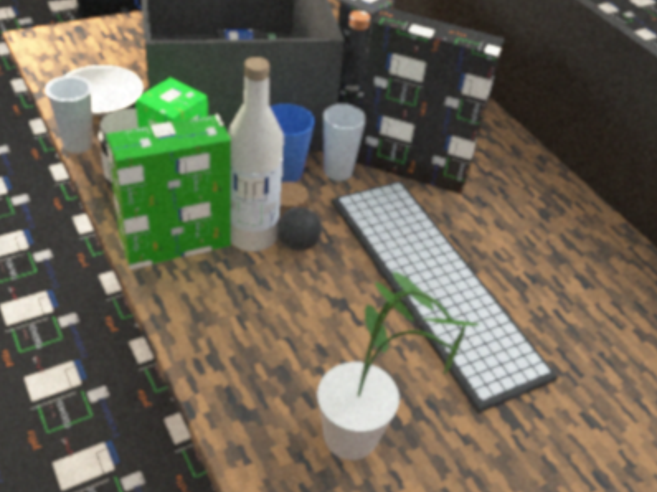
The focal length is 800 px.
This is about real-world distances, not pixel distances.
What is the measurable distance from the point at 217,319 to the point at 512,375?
0.406 meters

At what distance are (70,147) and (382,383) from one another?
2.271 ft

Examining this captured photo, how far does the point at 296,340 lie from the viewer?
1.091 metres

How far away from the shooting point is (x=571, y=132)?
4.529 ft

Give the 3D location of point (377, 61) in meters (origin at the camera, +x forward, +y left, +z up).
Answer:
(1.226, -0.075, 0.285)

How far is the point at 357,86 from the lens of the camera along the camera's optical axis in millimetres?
1338

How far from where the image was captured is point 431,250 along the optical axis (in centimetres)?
121.3

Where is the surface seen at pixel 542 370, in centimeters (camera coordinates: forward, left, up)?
(106.5, -28.8, -16.8)

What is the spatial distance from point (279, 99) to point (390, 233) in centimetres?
28.6

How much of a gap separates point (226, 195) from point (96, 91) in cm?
46.5

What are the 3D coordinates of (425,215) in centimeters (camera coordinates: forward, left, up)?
(126.8, -15.4, 4.9)

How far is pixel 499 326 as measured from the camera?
1.119m

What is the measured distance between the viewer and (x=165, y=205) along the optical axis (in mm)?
1103

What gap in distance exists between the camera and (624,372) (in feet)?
3.592

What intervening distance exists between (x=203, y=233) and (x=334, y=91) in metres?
0.330

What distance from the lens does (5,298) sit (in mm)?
2025

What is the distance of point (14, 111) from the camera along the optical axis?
2557 millimetres
